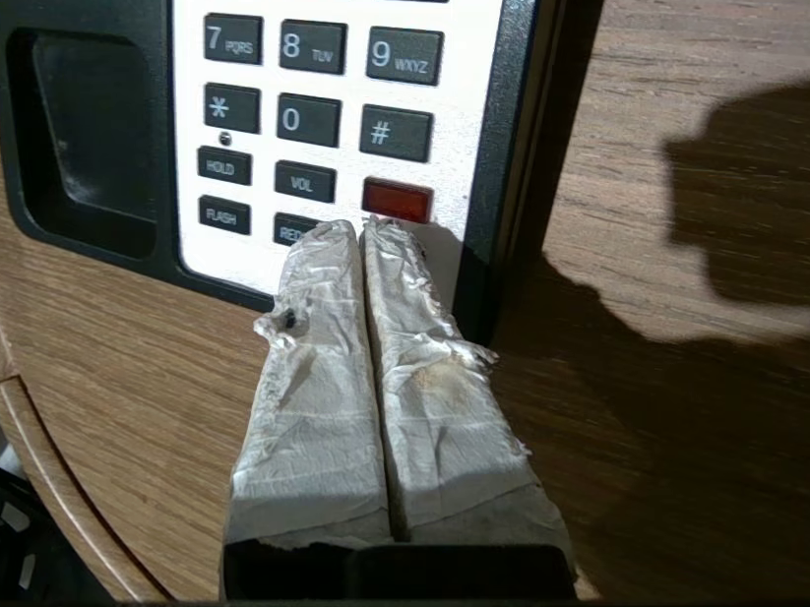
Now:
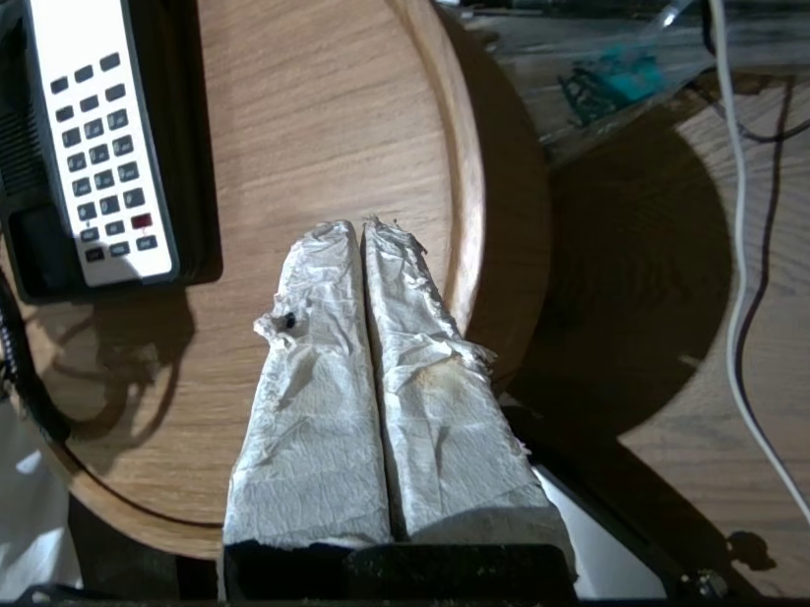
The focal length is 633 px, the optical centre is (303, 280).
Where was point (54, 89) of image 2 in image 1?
out of view
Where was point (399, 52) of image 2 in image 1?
out of view
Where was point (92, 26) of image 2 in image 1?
out of view
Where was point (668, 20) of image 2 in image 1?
out of view
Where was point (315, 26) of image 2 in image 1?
out of view
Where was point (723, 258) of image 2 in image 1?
out of view
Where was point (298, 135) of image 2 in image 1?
out of view
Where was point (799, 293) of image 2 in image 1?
out of view
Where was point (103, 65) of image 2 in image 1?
out of view
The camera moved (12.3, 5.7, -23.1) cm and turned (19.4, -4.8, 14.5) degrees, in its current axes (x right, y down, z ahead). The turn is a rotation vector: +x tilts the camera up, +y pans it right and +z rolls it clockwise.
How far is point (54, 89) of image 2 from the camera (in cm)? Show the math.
Same point in image 1: out of view, so can't triangulate
Estimated depth ≈ 37.7 cm
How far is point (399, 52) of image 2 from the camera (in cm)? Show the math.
Same point in image 1: out of view, so can't triangulate
Estimated depth ≈ 30.5 cm
